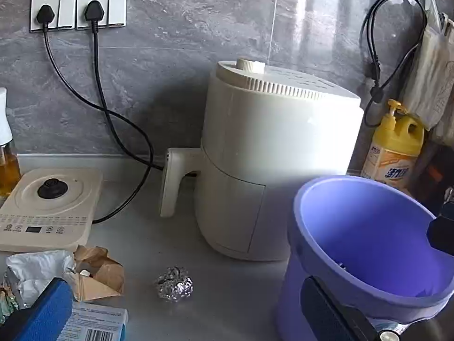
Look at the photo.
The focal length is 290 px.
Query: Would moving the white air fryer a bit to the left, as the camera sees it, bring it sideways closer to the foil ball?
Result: Yes.
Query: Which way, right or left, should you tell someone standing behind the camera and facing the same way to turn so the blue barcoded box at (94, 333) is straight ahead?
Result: Left.
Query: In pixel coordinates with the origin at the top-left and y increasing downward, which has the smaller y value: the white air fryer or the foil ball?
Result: The white air fryer.
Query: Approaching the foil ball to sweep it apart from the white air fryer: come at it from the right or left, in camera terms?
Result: Right.
